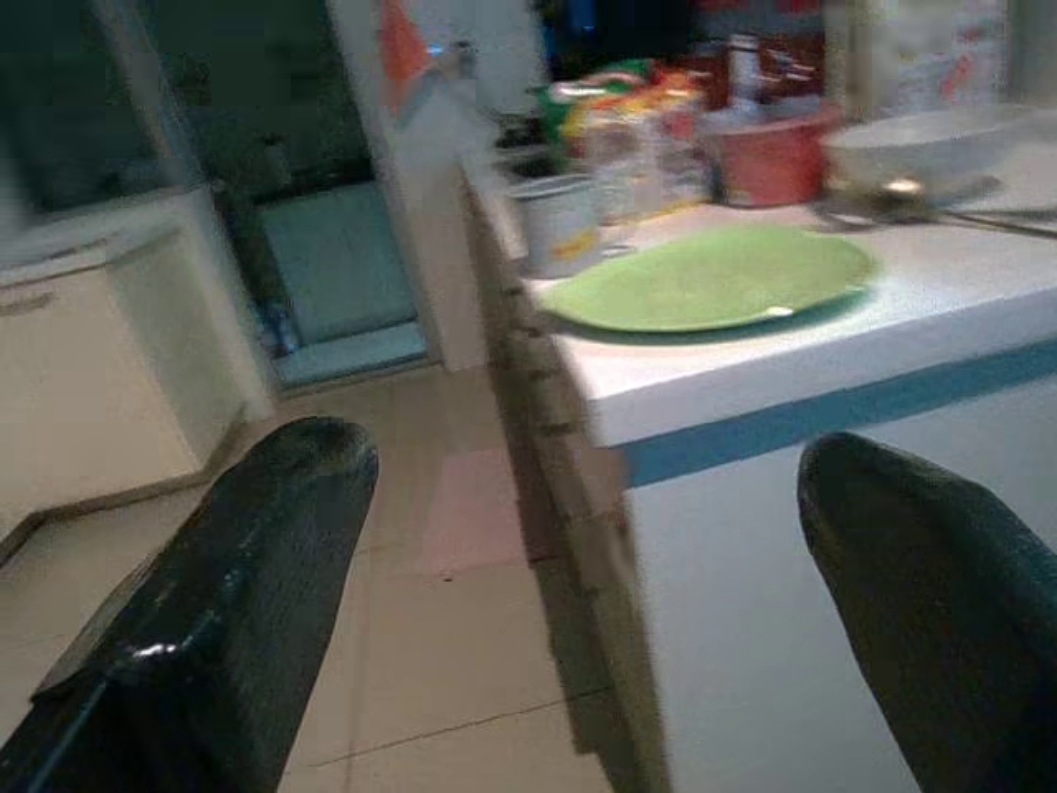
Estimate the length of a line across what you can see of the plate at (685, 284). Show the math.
True size ≈ 22.7 cm
Endpoints: (549, 311), (862, 251)
Apparent size = √((862 − 549)² + (311 − 251)²) = 319 px
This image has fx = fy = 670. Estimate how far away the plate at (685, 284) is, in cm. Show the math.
Distance from the camera = focal length × true size / apparent size = 670 × 22.7 / 319 = 47.7 cm
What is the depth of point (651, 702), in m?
0.56
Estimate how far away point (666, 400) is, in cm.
38.3
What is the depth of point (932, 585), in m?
0.07
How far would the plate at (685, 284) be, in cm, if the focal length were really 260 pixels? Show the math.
Distance from the camera = focal length × true size / apparent size = 260 × 22.7 / 319 = 18.5 cm
